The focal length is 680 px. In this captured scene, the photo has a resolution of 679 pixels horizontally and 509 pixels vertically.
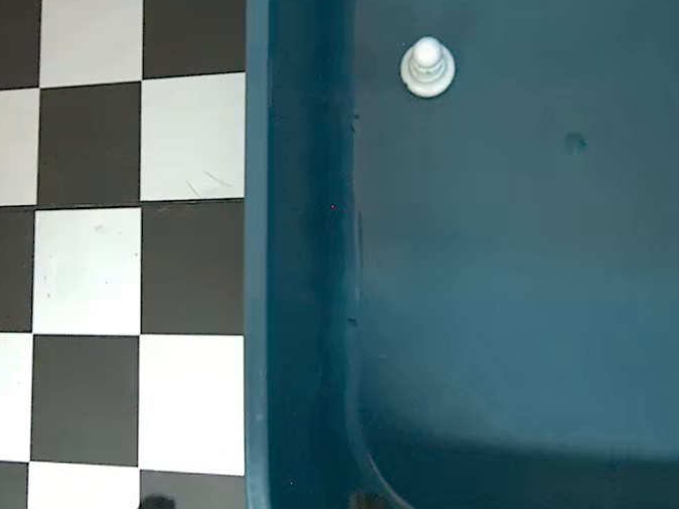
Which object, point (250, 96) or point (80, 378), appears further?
point (80, 378)

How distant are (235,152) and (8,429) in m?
0.106

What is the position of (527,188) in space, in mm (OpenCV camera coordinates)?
(54, -19, 206)

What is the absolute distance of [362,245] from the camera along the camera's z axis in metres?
0.211

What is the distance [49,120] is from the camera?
20.6cm

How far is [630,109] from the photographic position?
20.3cm

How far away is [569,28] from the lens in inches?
8.02

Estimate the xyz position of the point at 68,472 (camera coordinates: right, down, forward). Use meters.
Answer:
(-0.082, 0.060, 0.206)

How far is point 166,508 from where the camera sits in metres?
0.094

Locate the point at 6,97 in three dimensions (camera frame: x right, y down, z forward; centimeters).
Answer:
(-11.0, -4.8, 20.7)

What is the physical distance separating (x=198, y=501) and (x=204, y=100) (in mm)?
109

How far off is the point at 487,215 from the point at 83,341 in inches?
4.98

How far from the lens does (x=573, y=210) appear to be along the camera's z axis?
0.205 m

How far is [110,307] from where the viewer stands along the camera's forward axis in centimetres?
20.4

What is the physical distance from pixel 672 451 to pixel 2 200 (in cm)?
20.7

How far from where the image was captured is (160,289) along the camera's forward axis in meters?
0.202

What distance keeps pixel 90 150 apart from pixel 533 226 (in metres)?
0.136

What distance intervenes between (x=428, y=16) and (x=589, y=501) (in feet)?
0.449

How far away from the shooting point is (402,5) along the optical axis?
0.685 feet

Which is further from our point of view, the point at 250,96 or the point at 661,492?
the point at 661,492
